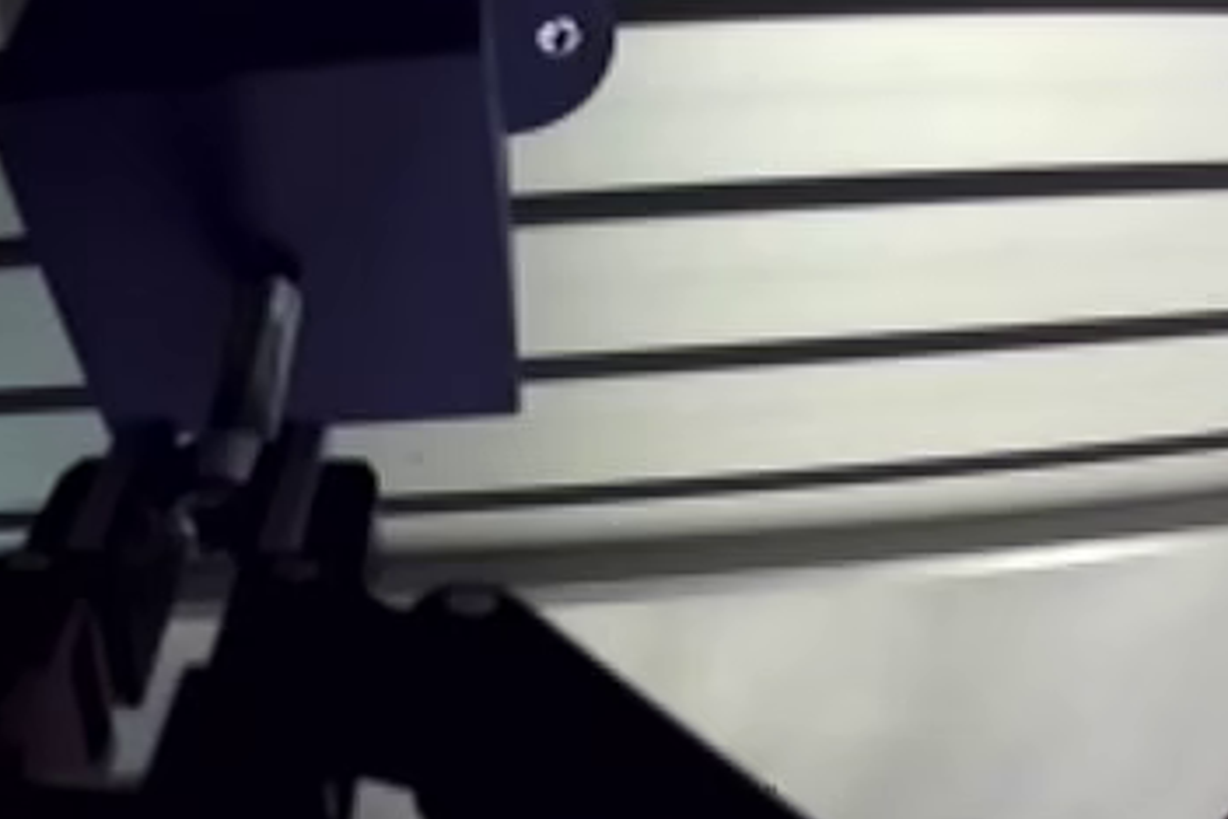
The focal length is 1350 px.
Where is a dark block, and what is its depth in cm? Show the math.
Location: (239, 110)
Edge pixels: (9, 171), (497, 126)
Span in the image = √((497 − 9)² + (171 − 126)²) = 490 px
Physical span ≈ 7.3 cm
Distance = focal length × physical span ÷ span in the image = 1350 × 7.3 ÷ 490 = 20.1 cm
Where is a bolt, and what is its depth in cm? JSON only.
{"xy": [558, 33], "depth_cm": 24.4}
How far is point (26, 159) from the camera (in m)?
0.192
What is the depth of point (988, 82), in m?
0.264
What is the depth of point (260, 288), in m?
0.200
